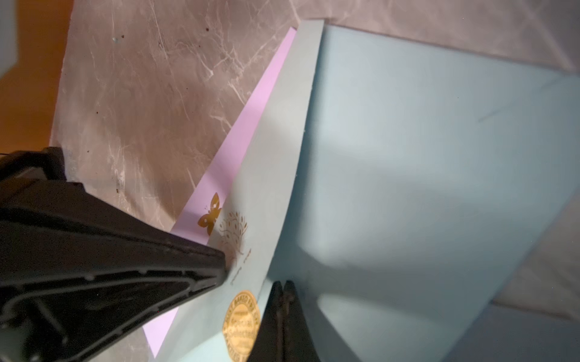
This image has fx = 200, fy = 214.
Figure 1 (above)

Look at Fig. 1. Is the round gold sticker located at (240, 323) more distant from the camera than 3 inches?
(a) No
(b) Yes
(b) Yes
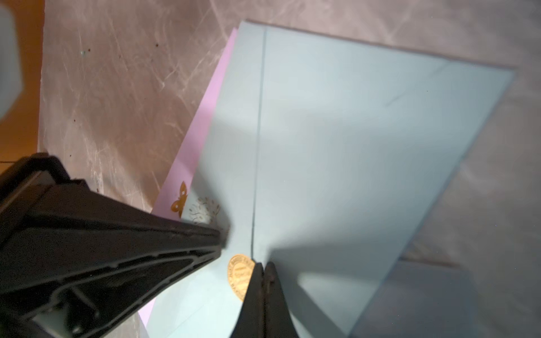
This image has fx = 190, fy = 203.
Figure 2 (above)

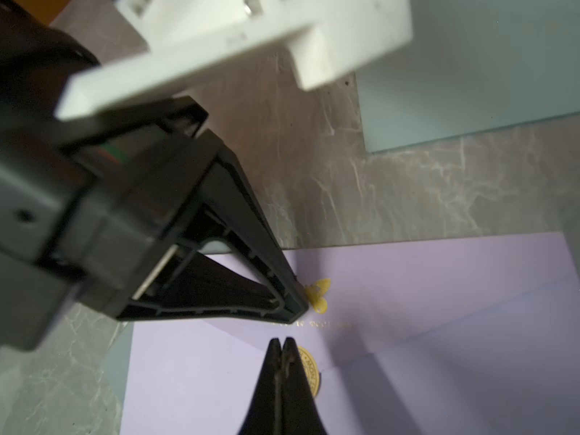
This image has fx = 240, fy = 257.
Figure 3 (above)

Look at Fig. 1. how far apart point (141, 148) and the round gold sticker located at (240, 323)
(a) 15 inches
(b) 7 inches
(b) 7 inches
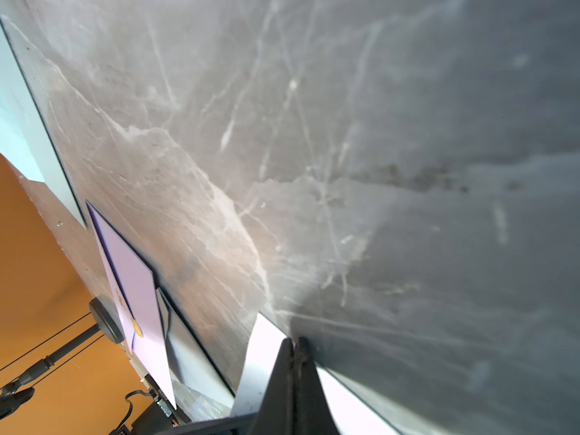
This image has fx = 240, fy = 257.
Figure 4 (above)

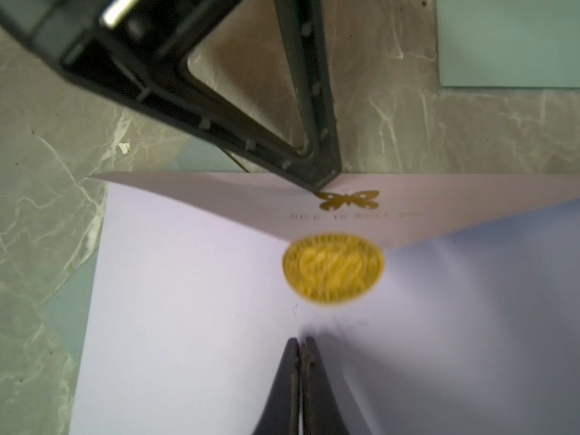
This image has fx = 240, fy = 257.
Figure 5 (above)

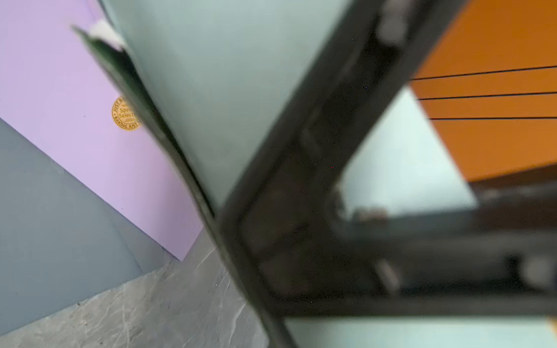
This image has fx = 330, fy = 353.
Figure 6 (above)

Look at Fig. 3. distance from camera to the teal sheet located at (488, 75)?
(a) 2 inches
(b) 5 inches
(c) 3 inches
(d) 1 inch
(b) 5 inches
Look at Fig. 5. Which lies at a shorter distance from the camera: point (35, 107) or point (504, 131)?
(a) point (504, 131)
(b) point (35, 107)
(a) point (504, 131)
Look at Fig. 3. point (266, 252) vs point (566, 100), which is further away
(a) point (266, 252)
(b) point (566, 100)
(b) point (566, 100)
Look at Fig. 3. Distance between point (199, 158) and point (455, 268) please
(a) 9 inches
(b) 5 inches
(b) 5 inches
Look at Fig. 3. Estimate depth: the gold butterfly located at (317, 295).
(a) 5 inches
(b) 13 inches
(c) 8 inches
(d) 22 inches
(a) 5 inches
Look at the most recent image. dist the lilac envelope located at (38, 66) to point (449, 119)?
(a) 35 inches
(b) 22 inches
(b) 22 inches
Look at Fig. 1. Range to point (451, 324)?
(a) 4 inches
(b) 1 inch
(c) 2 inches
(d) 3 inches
(d) 3 inches
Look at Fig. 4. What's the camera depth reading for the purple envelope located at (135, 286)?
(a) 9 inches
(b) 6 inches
(a) 9 inches
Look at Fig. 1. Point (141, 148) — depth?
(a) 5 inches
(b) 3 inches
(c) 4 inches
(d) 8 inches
(d) 8 inches
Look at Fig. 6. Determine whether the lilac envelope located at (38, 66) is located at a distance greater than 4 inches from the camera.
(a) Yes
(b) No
(a) Yes
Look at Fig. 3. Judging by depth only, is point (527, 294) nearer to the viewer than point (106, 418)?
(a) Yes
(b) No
(a) Yes
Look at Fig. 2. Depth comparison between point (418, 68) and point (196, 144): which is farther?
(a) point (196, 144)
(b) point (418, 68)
(a) point (196, 144)
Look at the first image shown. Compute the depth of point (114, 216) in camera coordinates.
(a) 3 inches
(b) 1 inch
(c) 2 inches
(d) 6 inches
(a) 3 inches
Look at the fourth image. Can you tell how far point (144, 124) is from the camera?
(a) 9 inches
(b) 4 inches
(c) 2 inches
(b) 4 inches
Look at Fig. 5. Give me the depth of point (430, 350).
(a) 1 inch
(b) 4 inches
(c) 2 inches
(b) 4 inches
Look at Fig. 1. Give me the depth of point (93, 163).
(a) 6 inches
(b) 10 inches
(b) 10 inches
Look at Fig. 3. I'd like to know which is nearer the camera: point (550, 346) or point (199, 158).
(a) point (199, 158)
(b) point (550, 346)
(a) point (199, 158)
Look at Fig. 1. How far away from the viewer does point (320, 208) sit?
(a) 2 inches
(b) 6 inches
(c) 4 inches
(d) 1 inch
(c) 4 inches
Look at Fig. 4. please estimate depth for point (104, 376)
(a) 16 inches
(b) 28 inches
(b) 28 inches
